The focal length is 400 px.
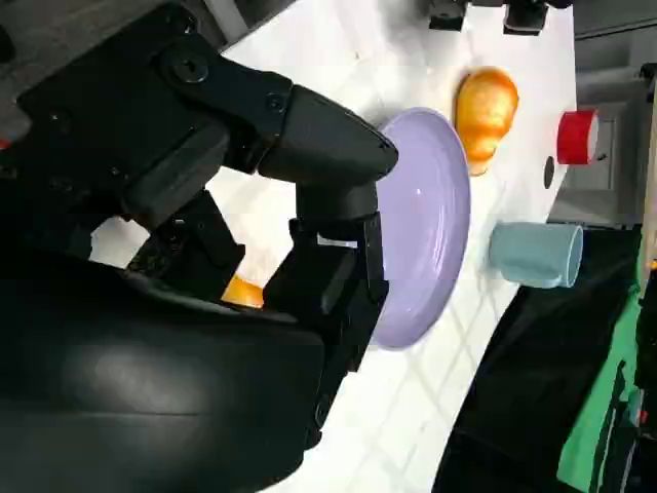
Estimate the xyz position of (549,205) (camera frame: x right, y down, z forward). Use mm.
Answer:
(398, -81, 719)

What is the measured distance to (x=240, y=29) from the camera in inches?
37.75

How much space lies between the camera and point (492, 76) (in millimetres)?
379

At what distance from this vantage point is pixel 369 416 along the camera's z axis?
0.36 m

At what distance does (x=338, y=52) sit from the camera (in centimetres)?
26.3

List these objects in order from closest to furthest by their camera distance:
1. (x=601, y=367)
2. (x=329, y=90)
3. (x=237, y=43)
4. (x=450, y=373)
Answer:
(x=237, y=43), (x=329, y=90), (x=450, y=373), (x=601, y=367)

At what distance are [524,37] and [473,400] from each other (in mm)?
729

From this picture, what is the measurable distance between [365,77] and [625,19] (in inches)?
99.94

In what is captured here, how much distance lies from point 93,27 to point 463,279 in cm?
78.5

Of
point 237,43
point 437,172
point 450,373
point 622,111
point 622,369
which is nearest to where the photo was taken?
point 237,43

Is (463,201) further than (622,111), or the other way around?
(622,111)

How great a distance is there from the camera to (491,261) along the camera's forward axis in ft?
1.74

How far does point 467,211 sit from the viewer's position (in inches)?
15.36

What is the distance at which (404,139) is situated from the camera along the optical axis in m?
0.33

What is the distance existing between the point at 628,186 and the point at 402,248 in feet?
6.88

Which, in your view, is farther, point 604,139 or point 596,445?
point 604,139

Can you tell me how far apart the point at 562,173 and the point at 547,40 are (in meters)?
0.26

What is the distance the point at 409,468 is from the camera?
0.45 meters

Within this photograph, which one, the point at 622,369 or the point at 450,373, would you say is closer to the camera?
the point at 450,373

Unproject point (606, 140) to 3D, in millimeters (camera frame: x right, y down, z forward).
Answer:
(1337, -534, 1917)

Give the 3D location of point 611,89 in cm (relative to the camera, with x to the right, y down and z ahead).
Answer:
(130.9, -74.7, 184.2)

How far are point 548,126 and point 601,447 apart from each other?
809mm

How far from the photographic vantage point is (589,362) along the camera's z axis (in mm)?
872
